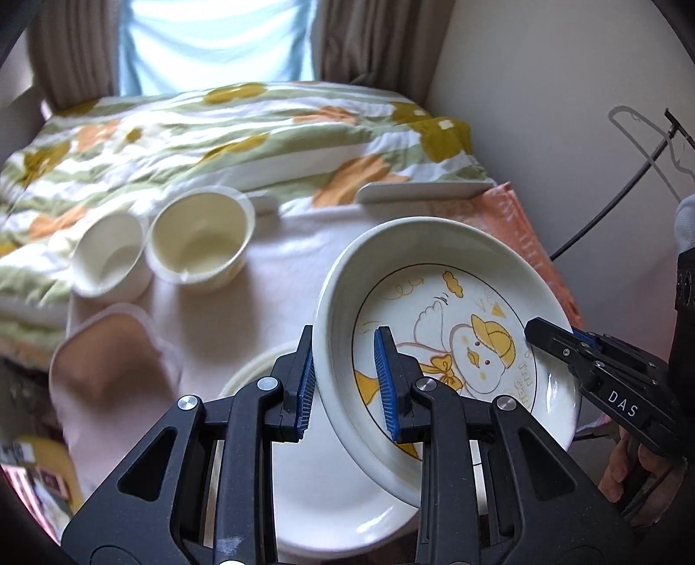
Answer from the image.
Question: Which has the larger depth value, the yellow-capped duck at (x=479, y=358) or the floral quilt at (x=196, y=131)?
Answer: The floral quilt.

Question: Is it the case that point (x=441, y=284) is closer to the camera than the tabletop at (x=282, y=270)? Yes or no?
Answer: Yes.

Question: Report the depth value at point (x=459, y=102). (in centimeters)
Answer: 106.1 cm.

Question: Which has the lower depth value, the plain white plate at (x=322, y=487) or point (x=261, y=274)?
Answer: The plain white plate at (x=322, y=487).

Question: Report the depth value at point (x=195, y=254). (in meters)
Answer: 0.284 m.

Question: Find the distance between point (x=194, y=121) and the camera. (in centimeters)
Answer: 74.5 cm.

